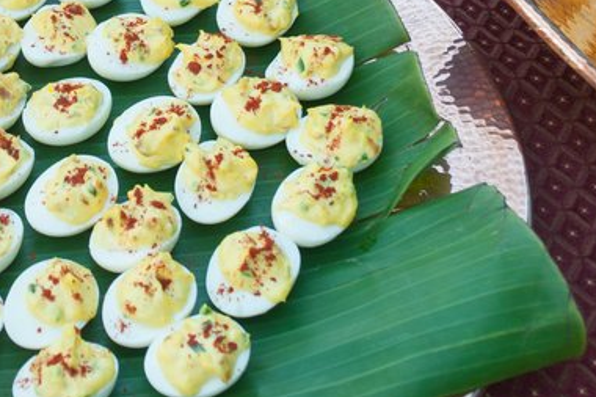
Let me know the depth of the deviled egg seen at (198,356). No need to be exact. Answer: around 84 cm
Q: distance between the deviled egg seen at (198,356) and the surface at (267,295)? No need to be exact. Answer: around 6 cm
How far from the camera would you say the surface at (519,325) is? No need to be exact. Answer: around 82 cm
distance camera the surface at (165,364)
No need to be exact. Answer: around 84 cm
Given 200 cm, is the surface at (333,286) nearer the camera than that? Yes or no? Answer: yes
Report the depth value at the surface at (267,295). No need to be exact. Answer: around 87 cm
